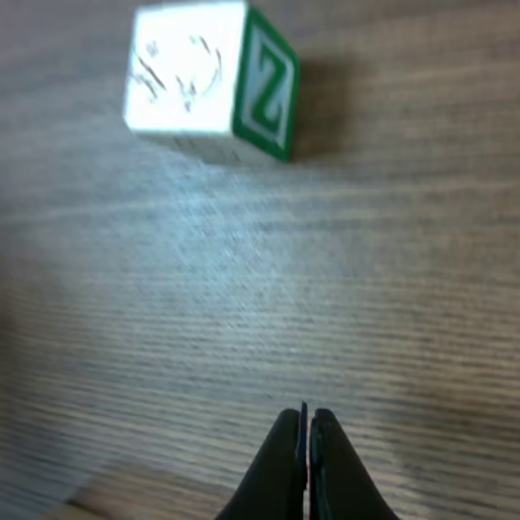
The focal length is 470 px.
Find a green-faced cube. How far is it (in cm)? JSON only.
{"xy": [214, 62], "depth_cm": 10.3}
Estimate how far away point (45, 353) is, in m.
0.16
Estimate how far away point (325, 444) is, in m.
0.07
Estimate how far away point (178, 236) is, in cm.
14.2
